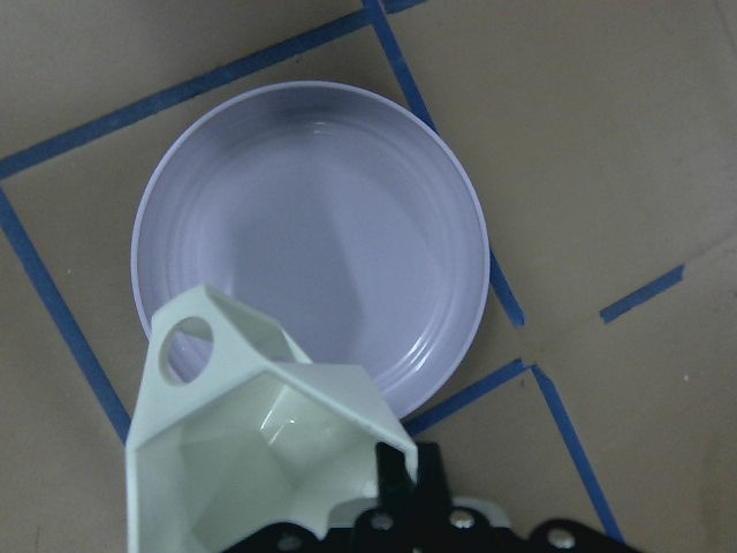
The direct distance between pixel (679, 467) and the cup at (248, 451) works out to 12.4 inches.
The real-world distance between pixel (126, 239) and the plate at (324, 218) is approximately 4.4 inches.
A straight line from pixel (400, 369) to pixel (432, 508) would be 8.1 inches long.
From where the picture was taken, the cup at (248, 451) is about 8.4 inches away.
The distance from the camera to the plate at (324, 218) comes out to 12.5 inches.
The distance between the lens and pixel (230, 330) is 7.8 inches.
